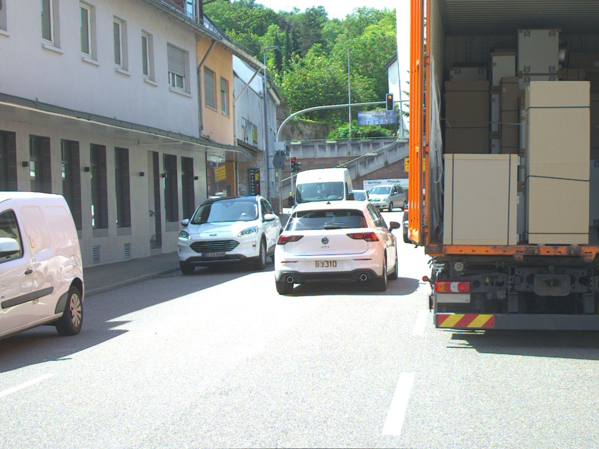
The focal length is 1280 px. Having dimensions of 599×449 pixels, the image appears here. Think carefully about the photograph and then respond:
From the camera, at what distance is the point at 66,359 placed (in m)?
13.2

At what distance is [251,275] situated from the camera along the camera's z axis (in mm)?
26317

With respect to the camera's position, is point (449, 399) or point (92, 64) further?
point (92, 64)

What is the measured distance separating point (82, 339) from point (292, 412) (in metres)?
6.67

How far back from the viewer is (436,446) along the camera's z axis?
8024 mm

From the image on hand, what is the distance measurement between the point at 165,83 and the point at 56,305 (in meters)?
20.9

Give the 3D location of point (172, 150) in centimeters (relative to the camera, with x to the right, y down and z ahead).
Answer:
(-354, -203, 3566)

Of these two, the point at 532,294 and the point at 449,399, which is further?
the point at 532,294

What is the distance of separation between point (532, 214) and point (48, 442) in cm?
669

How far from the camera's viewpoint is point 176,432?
836 cm

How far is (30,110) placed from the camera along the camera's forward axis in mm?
22822

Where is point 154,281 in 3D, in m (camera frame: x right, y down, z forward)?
(-2.99, 1.16, 26.37)

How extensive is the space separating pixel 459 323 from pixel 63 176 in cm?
1597

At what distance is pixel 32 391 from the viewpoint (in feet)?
35.7

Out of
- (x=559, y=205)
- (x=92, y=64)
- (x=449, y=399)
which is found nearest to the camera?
(x=449, y=399)

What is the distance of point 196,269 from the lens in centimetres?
2836

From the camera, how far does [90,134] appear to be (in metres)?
29.0

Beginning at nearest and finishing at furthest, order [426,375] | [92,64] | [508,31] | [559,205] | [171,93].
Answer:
1. [426,375]
2. [559,205]
3. [508,31]
4. [92,64]
5. [171,93]

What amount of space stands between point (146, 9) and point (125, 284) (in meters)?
11.4

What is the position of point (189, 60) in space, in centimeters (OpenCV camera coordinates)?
(-329, -492, 3858)

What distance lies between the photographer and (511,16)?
56.0ft

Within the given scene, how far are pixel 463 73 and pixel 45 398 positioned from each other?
9933 mm

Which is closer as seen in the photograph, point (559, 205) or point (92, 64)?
point (559, 205)
